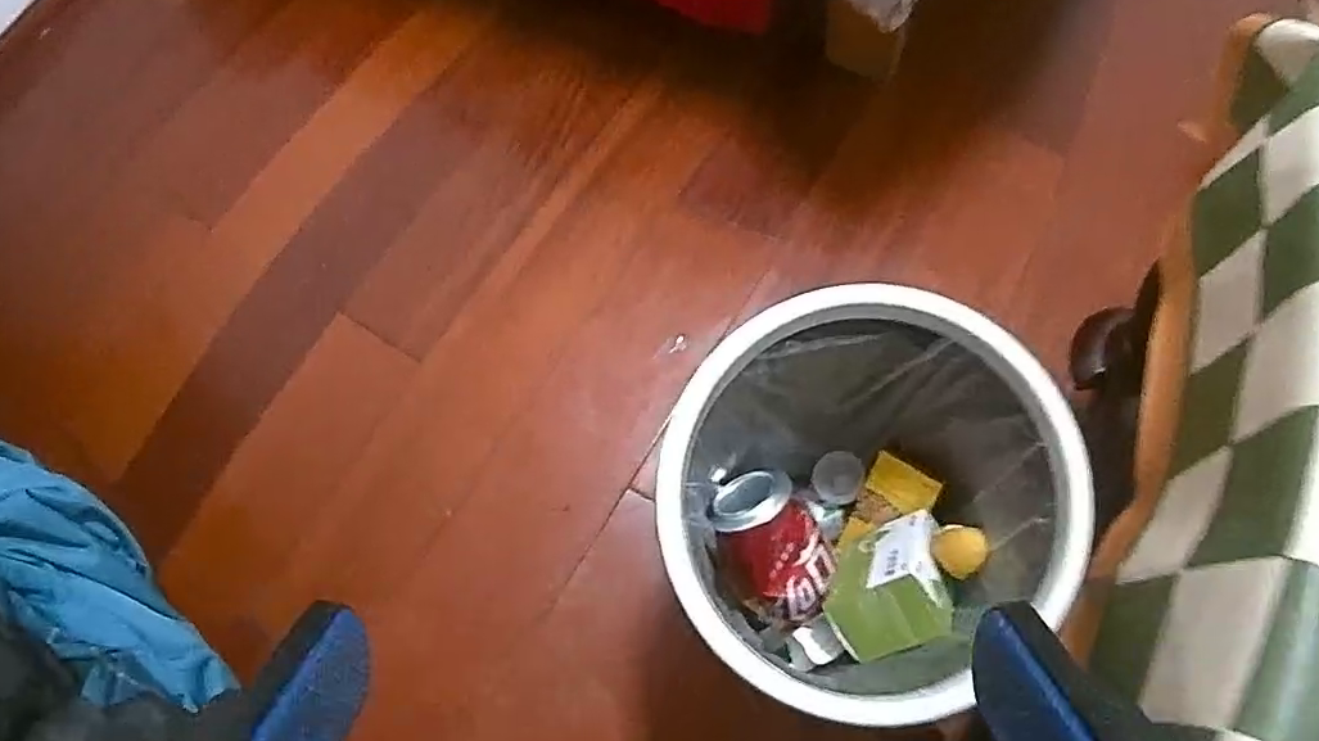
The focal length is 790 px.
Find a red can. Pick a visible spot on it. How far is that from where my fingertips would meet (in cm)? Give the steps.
Where the fingertips would meet: pixel (668, 591), depth ≈ 13.1 cm
Red can: pixel (771, 542), depth ≈ 53.3 cm
Ahead = object depth − fingertip depth = 53.3 − 13.1 = 40.2 cm
Right of the fingertips ≈ 7.0 cm
Down from the fingertips ≈ 7.3 cm
Total distance = √(ahead² + right² + down²) = √(40.2² + 7.0² + 7.3²) = 41.5 cm
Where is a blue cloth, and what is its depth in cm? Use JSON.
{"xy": [143, 646], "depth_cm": 51.0}
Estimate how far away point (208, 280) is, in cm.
81.5
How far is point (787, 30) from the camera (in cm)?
92.4
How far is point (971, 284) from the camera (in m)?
0.77
